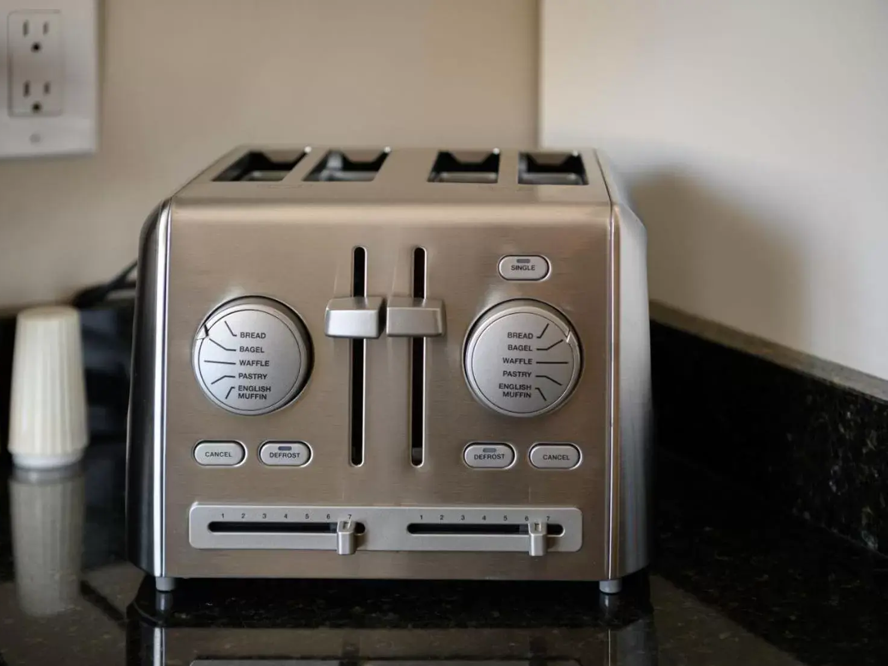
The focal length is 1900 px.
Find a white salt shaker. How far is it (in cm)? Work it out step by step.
Location: (48, 389)
Edge pixels: (44, 469), (50, 306)
Size in the image = sqrt((50 - 44)**2 + (469 - 306)**2) = 163 px
Actual size ~ 10.5 cm
Depth = focal length * actual size / size in the image = 1900 * 10.5 / 163 = 122.4 cm
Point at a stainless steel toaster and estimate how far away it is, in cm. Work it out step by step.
Location: (394, 368)
Edge pixels: (135, 384), (647, 355)
Size in the image = sqrt((647 - 135)**2 + (384 - 355)**2) = 513 px
Actual size ~ 27.5 cm
Depth = focal length * actual size / size in the image = 1900 * 27.5 / 513 = 101.9 cm
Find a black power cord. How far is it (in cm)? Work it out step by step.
Location: (104, 288)
Edge pixels: (71, 305), (135, 268)
Size in the image = sqrt((135 - 71)**2 + (305 - 268)**2) = 74 px
Actual size ~ 5.1 cm
Depth = focal length * actual size / size in the image = 1900 * 5.1 / 74 = 130.9 cm
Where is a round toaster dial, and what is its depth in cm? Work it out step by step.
Location: (522, 358)
Edge pixels: (501, 413), (543, 303)
Size in the image = sqrt((543 - 501)**2 + (413 - 303)**2) = 118 px
Actual size ~ 6.2 cm
Depth = focal length * actual size / size in the image = 1900 * 6.2 / 118 = 99.8 cm
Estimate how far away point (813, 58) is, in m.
1.117
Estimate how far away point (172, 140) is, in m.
1.318
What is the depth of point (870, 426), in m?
1.066
